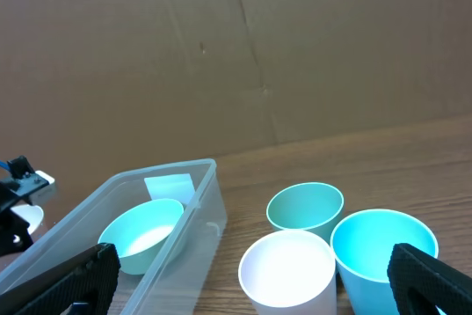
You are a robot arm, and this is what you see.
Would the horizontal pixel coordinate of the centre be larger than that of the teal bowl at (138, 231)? yes
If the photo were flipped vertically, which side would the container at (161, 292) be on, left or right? left
